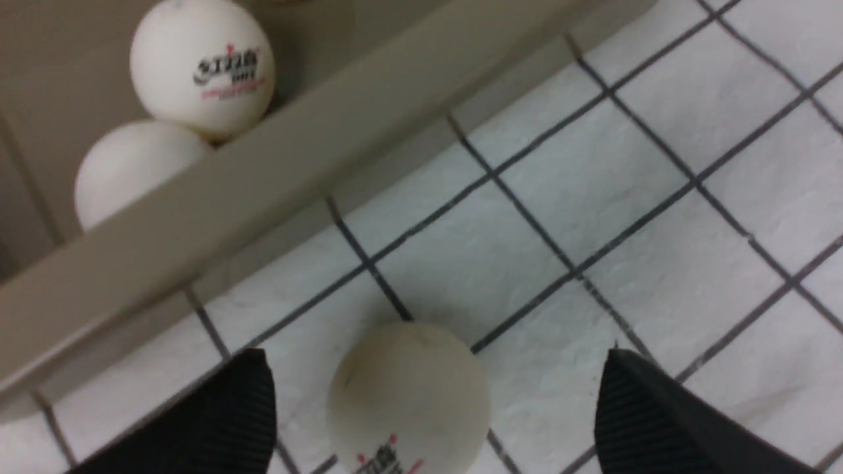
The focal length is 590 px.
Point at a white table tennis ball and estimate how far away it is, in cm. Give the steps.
Position in the image: (408, 395)
Edges: (328, 398), (488, 398)
Size in the image = 488 − 328 = 160 px
Real size ≈ 3.7 cm
Depth = focal length × real size ÷ size in the image = 590 × 3.7 ÷ 160 = 13.6 cm
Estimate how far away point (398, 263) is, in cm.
17.1
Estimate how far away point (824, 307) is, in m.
0.165
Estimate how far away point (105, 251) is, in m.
0.097
